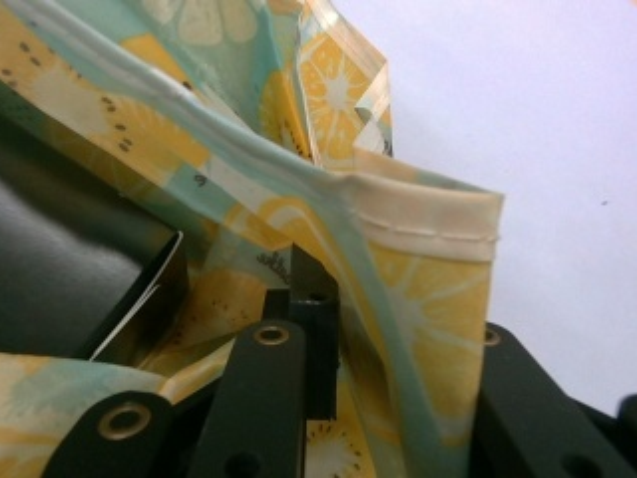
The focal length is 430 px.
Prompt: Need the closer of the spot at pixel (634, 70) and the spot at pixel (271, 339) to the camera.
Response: The spot at pixel (271, 339)

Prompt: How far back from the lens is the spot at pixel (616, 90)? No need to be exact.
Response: 255 mm

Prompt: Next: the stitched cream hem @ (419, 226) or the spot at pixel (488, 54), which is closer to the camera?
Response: The stitched cream hem @ (419, 226)

